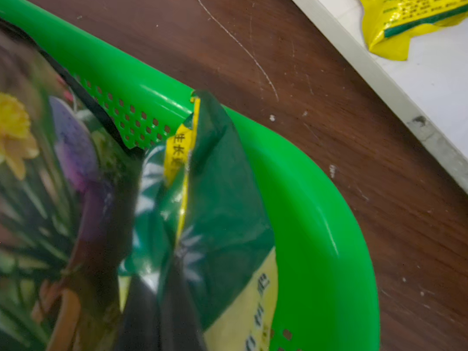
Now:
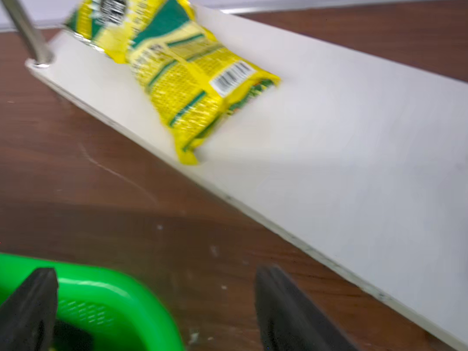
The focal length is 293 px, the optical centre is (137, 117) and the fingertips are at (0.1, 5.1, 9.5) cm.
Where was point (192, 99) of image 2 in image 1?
out of view
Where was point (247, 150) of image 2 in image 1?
out of view
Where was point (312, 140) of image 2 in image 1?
out of view
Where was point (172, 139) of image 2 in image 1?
[361, 15]
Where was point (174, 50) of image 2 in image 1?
out of view
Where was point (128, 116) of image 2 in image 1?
out of view
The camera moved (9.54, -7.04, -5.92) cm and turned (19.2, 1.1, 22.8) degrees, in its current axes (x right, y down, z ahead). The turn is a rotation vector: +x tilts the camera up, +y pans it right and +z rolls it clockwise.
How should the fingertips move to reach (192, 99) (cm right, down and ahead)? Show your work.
In image 1: out of view, so can't triangulate
Depth by eye ≈ 26.1 cm
Right of the camera = (x - centre x) * depth / focal length = (192 - 137) * 26.1 / 293 = 4.9 cm
Down from the camera = (y - centre y) * depth / focal length = (99 - 117) * 26.1 / 293 = -1.6 cm
From the fingertips = (right, down, depth) - fingertips = (4.9, -1.6, 26.1) - (0.1, 5.1, 9.5) = (4.8, -6.7, 16.6) cm
Between the fingers? no
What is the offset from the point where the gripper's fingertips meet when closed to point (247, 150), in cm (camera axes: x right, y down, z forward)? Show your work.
In image 1: out of view, so can't triangulate
Depth by eye ≈ 26.7 cm
Right of the camera ≈ 10.0 cm
Down from the camera ≈ 2.8 cm
From the fingertips = (right, down, depth) - fingertips = (10.0, 2.8, 26.7) - (0.1, 5.1, 9.5) = (9.9, -2.3, 17.2) cm
Between the fingers? no
